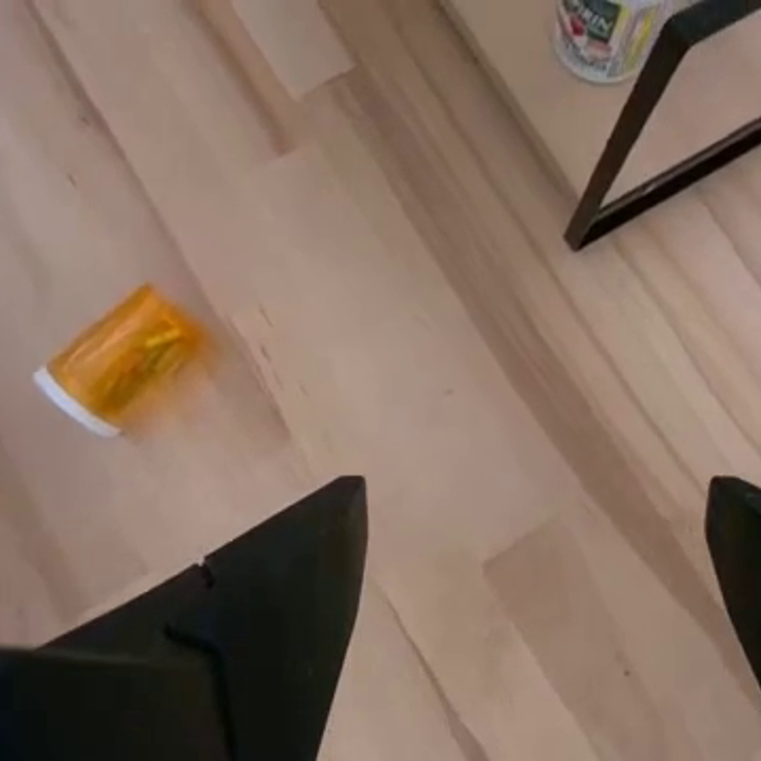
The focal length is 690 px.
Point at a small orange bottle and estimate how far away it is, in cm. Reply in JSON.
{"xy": [132, 349], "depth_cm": 32.2}
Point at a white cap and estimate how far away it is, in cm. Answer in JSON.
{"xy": [47, 383], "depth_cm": 30.7}
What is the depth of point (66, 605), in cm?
33.4
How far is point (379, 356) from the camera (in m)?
0.361
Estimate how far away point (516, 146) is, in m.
0.383
